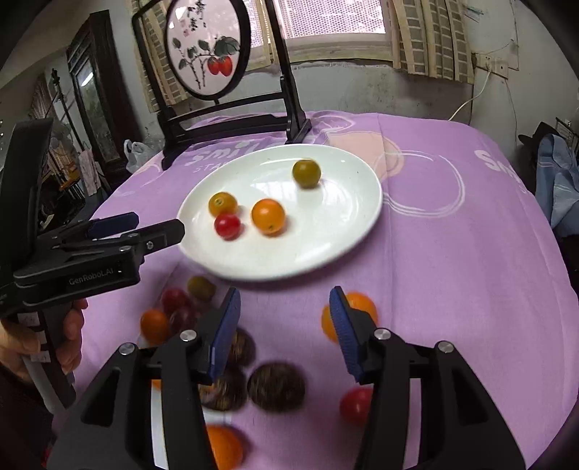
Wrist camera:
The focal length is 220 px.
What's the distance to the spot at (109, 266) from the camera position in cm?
I'd estimate 8.3 cm.
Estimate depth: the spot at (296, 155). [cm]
Its depth is about 33.6 cm.
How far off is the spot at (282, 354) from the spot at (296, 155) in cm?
I get 28.4 cm.
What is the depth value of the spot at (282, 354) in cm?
Depth: 16.2 cm.
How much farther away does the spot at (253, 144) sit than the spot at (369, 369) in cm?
Depth difference is 37.1 cm.
